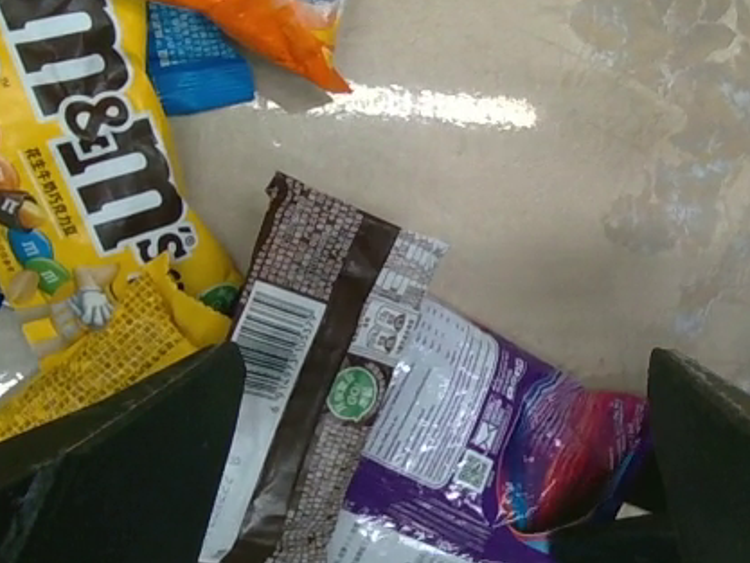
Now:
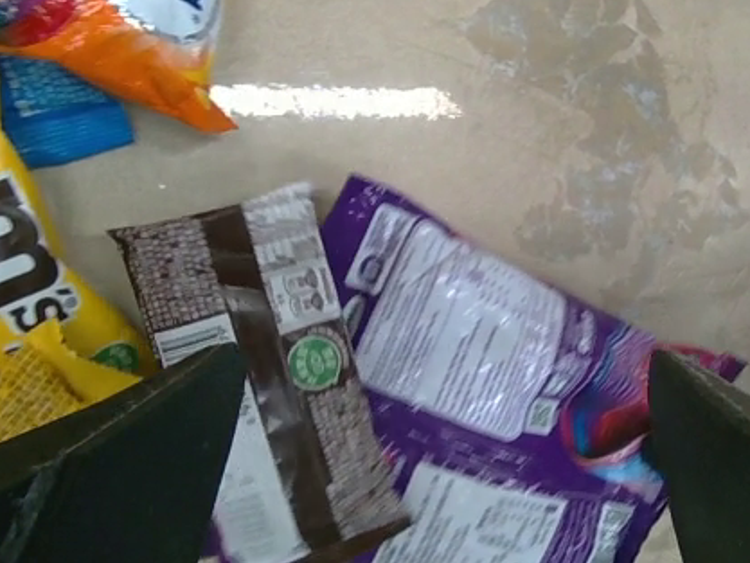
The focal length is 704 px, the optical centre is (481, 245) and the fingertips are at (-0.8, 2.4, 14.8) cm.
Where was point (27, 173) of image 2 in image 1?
[164, 116]
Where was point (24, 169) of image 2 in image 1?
[161, 113]
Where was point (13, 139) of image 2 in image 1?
[154, 84]
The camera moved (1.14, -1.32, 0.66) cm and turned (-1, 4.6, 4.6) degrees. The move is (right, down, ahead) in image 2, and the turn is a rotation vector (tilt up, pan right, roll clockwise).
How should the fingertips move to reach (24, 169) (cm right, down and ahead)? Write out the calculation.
Match in image 1: (161, 113)
Lens distortion: too large to triangulate
Depth by eye: about 18.3 cm
Right of the camera: about -12.1 cm
Down from the camera: about -2.0 cm
From the fingertips = (right, down, depth) - fingertips = (-12.1, -2.0, 18.3) - (-0.8, 2.4, 14.8) = (-11.3, -4.4, 3.5) cm
Between the fingers? no
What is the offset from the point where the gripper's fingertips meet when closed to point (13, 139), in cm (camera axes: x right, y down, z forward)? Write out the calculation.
Match in image 1: (154, 84)
Lens distortion: small
With the camera's turn undone = (154, 84) rotated by (1, -4.6, -4.6) degrees = (68, 94)
Disparity in x = 68 - 13 = 55 px
Pixels from centre = 68 - 481 = -413 px
Depth = (focal length * move right - pixels from centre * move ahead) / disparity = (704 * 1.14 - (-413) * 0.66) / 55 = (802.56 - (-272.58)) / 55 = 1075.14 / 55 = 19.5 cm
Right of the camera: about -13.1 cm
Down from the camera: about -3.0 cm
From the fingertips = (right, down, depth) - fingertips = (-13.1, -3.0, 19.5) - (-0.8, 2.4, 14.8) = (-12.3, -5.4, 4.7) cm
Between the fingers? no
